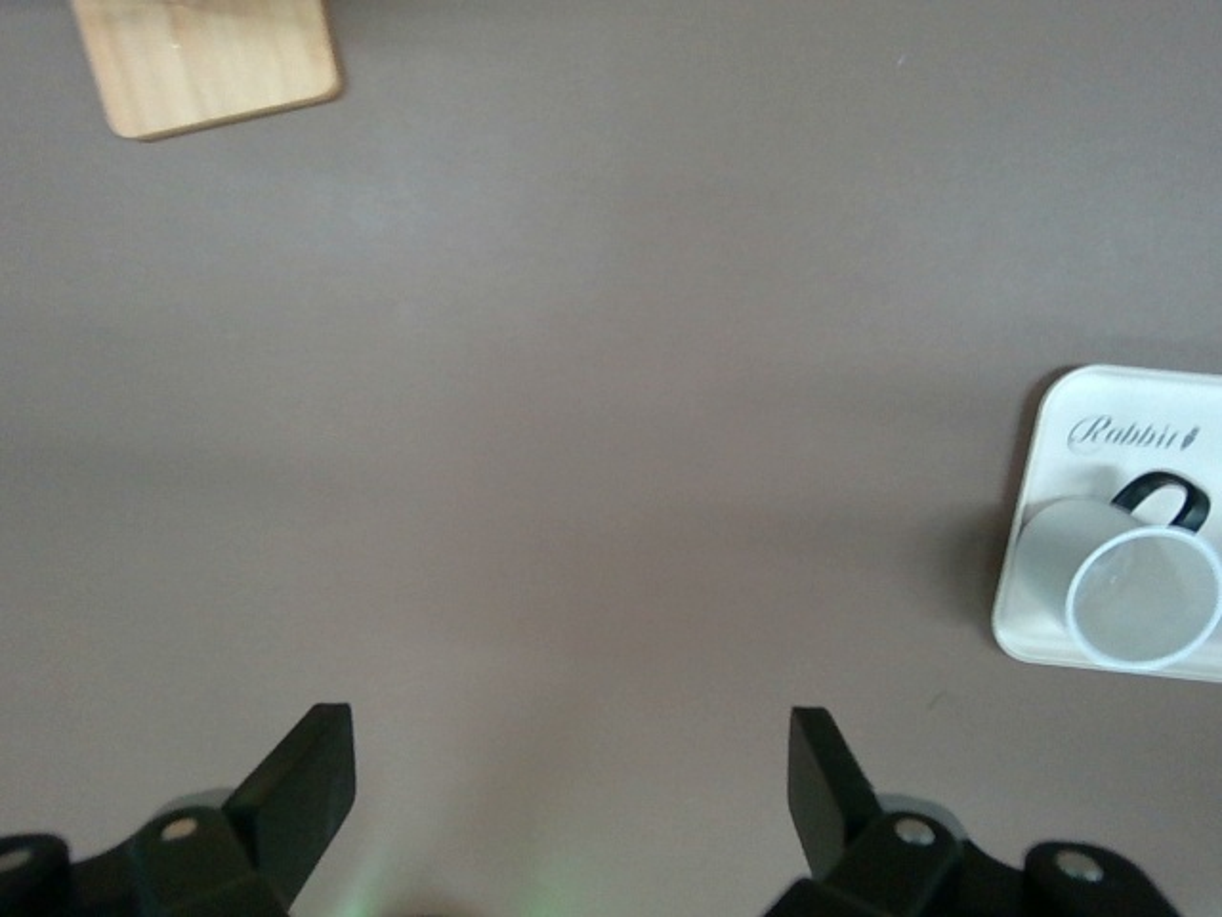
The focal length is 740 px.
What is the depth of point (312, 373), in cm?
54.1
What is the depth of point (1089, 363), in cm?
51.1
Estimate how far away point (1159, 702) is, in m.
0.567
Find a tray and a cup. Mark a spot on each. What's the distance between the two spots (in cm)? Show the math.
Tray: pixel (1110, 421), depth ≈ 51.5 cm
Cup: pixel (1135, 587), depth ≈ 51.6 cm
Gap across the image ≈ 11.8 cm
Depth gap = 51.6 - 51.5 = 0.1 cm
Straight-line distance = √(gap across the image² + depth gap²) = √(11.8² + 0.1²) = 11.8 cm
